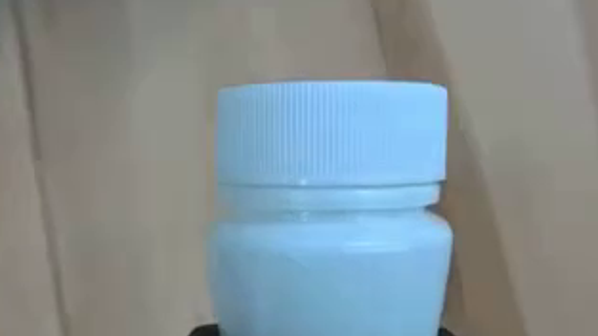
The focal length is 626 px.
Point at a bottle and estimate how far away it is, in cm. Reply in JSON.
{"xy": [333, 298], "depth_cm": 8.3}
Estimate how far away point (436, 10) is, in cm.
18.0
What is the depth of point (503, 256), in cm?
17.4
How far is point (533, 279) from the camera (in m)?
0.171
